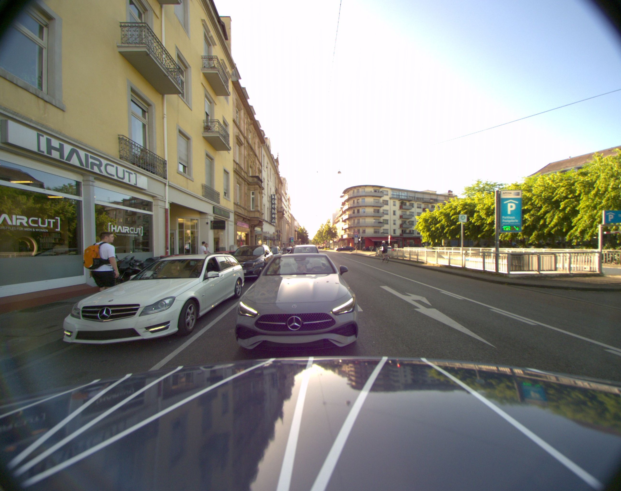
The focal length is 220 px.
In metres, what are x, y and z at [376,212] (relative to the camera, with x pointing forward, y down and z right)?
(62.33, -10.14, 18.48)

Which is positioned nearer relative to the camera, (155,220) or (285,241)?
(155,220)

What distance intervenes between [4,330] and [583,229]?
28.0m

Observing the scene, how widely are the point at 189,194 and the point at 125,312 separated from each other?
10189 mm

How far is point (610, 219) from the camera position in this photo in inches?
374

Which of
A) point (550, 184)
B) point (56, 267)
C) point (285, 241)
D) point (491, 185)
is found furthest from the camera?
point (285, 241)

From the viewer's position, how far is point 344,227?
2641 inches

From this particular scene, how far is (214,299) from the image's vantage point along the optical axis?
16.7 feet

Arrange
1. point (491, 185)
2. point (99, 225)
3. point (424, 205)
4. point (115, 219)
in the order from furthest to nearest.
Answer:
point (424, 205), point (491, 185), point (99, 225), point (115, 219)

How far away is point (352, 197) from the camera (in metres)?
63.2

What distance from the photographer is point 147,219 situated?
9514 millimetres

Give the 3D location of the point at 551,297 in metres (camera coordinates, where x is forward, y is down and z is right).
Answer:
(7.03, 1.60, 7.74)

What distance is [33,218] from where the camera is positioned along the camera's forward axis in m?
9.34

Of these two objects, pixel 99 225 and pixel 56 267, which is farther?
pixel 99 225

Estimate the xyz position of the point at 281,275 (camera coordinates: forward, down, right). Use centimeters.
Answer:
(544, 69, -75)

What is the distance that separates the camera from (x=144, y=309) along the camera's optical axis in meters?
3.45

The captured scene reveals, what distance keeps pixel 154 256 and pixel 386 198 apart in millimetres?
62576

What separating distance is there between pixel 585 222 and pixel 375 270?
14.2m

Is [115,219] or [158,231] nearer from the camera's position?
[158,231]

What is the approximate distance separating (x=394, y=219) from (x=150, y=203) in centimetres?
6423

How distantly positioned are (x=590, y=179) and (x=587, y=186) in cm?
56

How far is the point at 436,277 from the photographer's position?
36.7ft

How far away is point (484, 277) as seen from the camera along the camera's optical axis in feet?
34.3
